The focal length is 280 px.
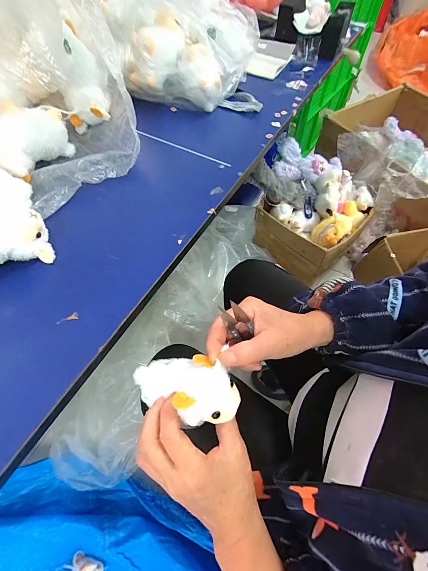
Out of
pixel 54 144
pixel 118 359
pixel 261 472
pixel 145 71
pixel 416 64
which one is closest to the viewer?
pixel 261 472

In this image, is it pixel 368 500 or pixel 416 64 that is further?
pixel 416 64

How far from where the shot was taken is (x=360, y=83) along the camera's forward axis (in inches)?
53.17

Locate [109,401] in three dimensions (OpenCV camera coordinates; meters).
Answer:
(-0.215, 0.244, 0.590)

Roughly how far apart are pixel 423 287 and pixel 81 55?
0.531 m

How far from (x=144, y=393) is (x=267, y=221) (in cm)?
64.7

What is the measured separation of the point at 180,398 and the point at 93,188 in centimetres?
32.4

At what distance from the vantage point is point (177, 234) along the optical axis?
0.374 meters

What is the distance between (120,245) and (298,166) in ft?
2.223

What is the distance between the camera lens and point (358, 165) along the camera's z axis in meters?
0.848

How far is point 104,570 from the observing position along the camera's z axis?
586 mm

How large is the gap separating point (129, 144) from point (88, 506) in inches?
30.02

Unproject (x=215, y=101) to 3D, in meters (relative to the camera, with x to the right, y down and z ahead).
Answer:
(0.006, -0.330, 0.517)

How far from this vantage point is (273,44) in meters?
0.653

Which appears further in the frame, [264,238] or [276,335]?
[264,238]

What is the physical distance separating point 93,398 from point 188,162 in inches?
19.64

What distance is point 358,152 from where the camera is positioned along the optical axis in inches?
31.60

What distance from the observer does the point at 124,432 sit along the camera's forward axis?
540 millimetres

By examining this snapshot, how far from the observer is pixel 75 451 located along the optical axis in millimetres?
577

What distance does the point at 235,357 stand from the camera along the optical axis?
25.2 centimetres

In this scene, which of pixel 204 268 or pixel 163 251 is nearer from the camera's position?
pixel 163 251

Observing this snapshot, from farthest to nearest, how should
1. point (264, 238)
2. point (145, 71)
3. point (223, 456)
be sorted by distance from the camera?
point (264, 238) → point (145, 71) → point (223, 456)

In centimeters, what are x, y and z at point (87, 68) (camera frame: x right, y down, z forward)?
(-17.4, -30.2, 41.4)
